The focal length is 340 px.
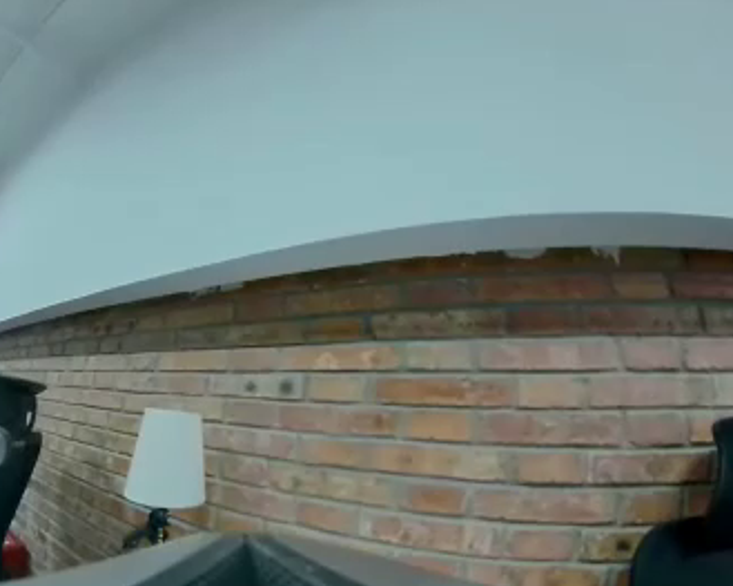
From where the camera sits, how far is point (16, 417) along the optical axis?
1.535ft

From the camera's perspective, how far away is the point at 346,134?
652mm

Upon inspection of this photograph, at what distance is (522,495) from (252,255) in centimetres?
60.2

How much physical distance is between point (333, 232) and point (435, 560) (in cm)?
55.4

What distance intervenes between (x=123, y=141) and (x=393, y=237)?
3.486 feet

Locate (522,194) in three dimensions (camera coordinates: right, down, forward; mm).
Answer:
(233, -145, 520)

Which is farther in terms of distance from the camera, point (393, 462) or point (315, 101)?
point (315, 101)

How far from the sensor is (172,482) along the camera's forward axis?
1.430 ft

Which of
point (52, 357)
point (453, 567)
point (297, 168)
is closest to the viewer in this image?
point (453, 567)

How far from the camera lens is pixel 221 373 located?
667 mm

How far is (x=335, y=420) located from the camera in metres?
0.58

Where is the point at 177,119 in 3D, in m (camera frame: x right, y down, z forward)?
(-0.524, -0.561, 0.888)

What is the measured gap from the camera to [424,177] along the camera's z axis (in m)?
0.57

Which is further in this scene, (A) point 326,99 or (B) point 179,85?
(B) point 179,85

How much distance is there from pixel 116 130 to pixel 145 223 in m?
0.67

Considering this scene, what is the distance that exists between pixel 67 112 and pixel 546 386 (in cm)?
257.7

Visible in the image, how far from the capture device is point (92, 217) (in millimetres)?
851

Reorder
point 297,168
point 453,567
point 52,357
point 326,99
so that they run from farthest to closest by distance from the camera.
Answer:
point 52,357
point 326,99
point 297,168
point 453,567

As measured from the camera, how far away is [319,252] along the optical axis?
1.988 feet

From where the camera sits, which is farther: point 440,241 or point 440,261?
point 440,261

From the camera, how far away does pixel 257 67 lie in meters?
0.85

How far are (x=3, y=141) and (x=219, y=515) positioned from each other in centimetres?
356.4

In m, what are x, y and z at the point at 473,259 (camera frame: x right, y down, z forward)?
(0.192, -0.061, 0.644)
